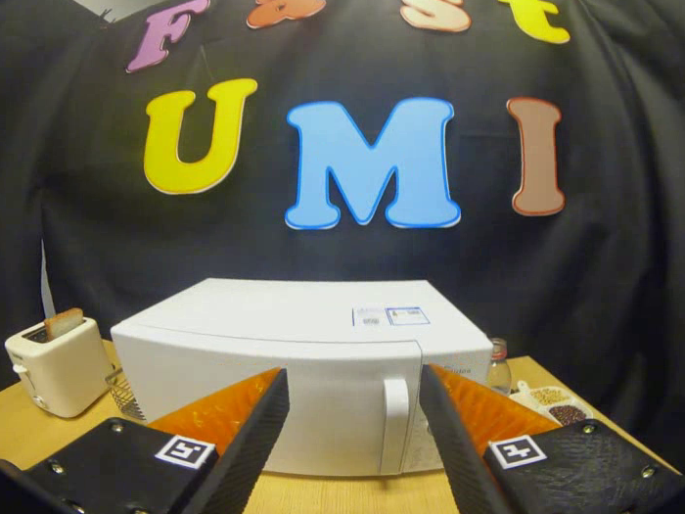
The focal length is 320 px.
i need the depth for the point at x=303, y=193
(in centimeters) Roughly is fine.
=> About 62 cm.
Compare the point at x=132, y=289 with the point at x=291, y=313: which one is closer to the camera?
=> The point at x=291, y=313.
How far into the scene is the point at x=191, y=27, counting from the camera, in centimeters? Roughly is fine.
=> About 61 cm.
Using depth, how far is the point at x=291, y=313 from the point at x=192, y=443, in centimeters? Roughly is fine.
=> About 30 cm.
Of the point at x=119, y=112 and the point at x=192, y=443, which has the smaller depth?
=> The point at x=192, y=443.
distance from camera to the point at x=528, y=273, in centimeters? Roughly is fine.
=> About 61 cm.
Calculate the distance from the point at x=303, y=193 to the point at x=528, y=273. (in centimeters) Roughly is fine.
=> About 52 cm.
